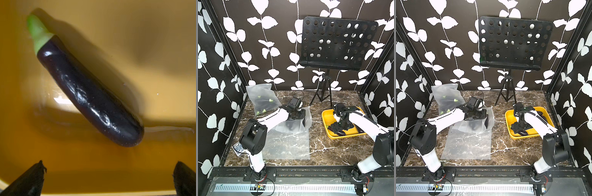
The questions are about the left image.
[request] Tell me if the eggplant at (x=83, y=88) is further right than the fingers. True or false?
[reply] False
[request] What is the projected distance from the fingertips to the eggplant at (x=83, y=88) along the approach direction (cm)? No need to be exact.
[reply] 5 cm
